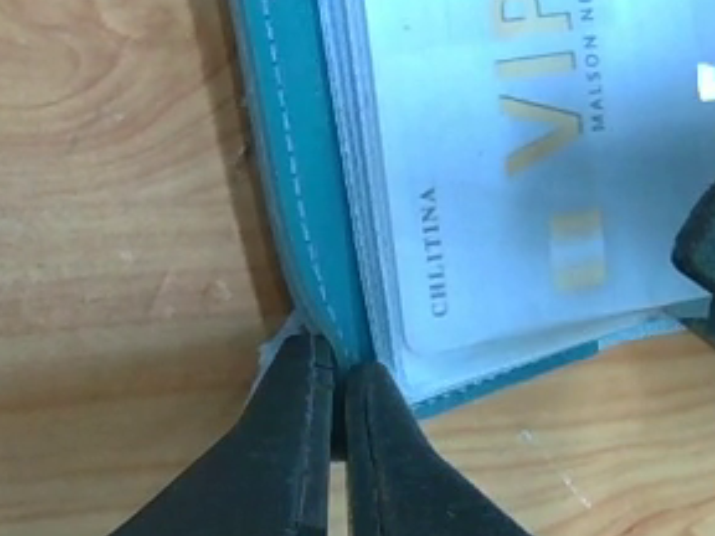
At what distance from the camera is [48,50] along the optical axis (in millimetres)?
131

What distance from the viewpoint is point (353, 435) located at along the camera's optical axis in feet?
0.38

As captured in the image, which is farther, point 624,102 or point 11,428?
point 624,102

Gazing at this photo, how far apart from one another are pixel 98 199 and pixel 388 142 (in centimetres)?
3.9

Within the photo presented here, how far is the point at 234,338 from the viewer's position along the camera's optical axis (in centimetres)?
14.7

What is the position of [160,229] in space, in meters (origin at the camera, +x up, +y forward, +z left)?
(0.005, 0.140, 0.026)

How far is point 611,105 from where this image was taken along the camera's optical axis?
154 mm

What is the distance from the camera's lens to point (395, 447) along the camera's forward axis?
10.8 centimetres

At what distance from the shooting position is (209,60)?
0.14 meters

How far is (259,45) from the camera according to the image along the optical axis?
0.457 ft

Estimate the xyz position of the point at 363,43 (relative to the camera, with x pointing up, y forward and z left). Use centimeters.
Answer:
(3.0, 14.1, -0.1)

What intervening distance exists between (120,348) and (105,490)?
0.72 inches

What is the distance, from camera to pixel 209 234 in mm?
144

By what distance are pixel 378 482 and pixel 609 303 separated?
0.236 feet

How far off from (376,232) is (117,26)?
4.3 cm

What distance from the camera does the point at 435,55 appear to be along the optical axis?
0.14m

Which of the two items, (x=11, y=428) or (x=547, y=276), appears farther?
(x=547, y=276)

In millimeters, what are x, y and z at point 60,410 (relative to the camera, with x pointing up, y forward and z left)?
(-18, 135, 37)

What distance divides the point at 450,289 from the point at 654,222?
1.34 inches
